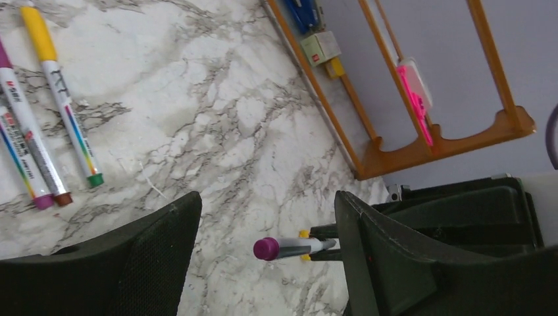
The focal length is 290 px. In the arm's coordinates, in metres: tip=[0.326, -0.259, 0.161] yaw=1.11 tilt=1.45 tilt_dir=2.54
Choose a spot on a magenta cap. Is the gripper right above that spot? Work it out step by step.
Magenta cap: at (266, 246)
Where the gripper would land: (134, 241)
Offset right in the picture: about -0.005 m (measured in the arm's xy plane; from this camera angle, the point appears right of the landing spot)
Offset up in the picture: about -0.027 m
Picture right, in the arm's axes = (cos(yaw), sin(yaw)) = (cos(1.11), sin(1.11)) = (0.445, 0.896)
Picture up, in the arm's axes = (-sin(yaw), cos(yaw)) = (-0.896, 0.445)
Move = offset right * picture right + offset up * picture up = -0.005 * (0.445, 0.896) + (-0.027) * (-0.896, 0.445) = (0.022, -0.016) m
New position = tip + move = (0.326, -0.259) + (0.022, -0.016) = (0.348, -0.275) m
Distance to move = sqrt(0.022^2 + (-0.016)^2) = 0.027 m
Lined up (within 0.02 m)? 0.027 >= 0.02, so no
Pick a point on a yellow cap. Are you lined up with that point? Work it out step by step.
Yellow cap: at (35, 26)
Where the gripper would land: (134, 241)
Offset right in the picture: about -0.116 m
Offset up in the picture: about 0.135 m
Picture right, in the arm's axes = (cos(yaw), sin(yaw)) = (cos(1.11), sin(1.11)) = (0.445, 0.896)
Picture up, in the arm's axes = (-sin(yaw), cos(yaw)) = (-0.896, 0.445)
Move = offset right * picture right + offset up * picture up = -0.116 * (0.445, 0.896) + 0.135 * (-0.896, 0.445) = (-0.173, -0.044) m
New position = tip + move = (0.326, -0.259) + (-0.173, -0.044) = (0.153, -0.303) m
Distance to move = sqrt((-0.173)^2 + (-0.044)^2) = 0.179 m
Lined up (within 0.02 m)? 0.179 >= 0.02, so no
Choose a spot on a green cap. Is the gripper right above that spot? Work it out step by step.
Green cap: at (95, 179)
Where the gripper would land: (134, 241)
Offset right in the picture: about -0.044 m
Offset up in the picture: about 0.037 m
Picture right, in the arm's axes = (cos(yaw), sin(yaw)) = (cos(1.11), sin(1.11)) = (0.445, 0.896)
Picture up, in the arm's axes = (-sin(yaw), cos(yaw)) = (-0.896, 0.445)
Move = offset right * picture right + offset up * picture up = -0.044 * (0.445, 0.896) + 0.037 * (-0.896, 0.445) = (-0.053, -0.023) m
New position = tip + move = (0.326, -0.259) + (-0.053, -0.023) = (0.273, -0.282) m
Distance to move = sqrt((-0.053)^2 + (-0.023)^2) = 0.058 m
Lined up (within 0.02 m)? 0.058 >= 0.02, so no
